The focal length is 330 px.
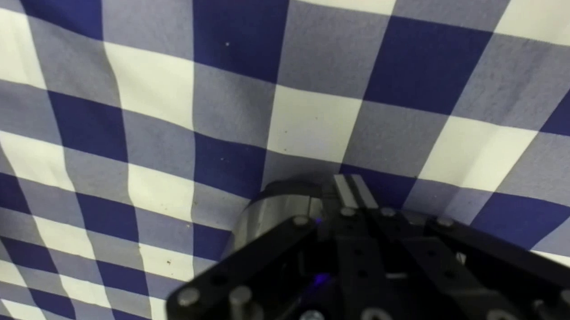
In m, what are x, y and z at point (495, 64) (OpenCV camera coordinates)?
(0.095, -0.043, 0.149)

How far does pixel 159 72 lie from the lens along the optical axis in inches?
6.92

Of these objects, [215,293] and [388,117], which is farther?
[388,117]

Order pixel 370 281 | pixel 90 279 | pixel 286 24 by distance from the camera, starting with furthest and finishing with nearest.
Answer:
1. pixel 90 279
2. pixel 286 24
3. pixel 370 281

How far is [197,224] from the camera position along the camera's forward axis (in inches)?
9.55

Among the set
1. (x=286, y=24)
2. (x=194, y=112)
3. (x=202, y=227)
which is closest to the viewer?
(x=286, y=24)

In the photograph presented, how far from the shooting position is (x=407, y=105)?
16.6 centimetres

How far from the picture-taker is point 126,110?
0.193 meters

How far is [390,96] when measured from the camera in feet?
0.538

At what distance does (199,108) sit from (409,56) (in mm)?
111

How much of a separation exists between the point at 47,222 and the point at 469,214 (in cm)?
31.2

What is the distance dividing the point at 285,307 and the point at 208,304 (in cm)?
3.8

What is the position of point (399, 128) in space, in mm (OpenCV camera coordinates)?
(60, -17, 173)

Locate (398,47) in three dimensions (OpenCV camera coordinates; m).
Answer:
(0.052, -0.051, 0.150)

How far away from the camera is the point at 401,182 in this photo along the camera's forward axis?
0.193 m

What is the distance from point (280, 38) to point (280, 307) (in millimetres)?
116

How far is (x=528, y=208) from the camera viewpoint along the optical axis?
0.625 feet

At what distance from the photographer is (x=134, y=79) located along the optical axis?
18.0cm

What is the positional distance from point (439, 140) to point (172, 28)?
0.482 feet

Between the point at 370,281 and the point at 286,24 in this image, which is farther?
the point at 286,24

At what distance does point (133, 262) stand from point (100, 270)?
0.139 feet

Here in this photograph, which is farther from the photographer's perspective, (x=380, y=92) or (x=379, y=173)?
(x=379, y=173)

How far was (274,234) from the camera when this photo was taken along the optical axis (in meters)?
0.112
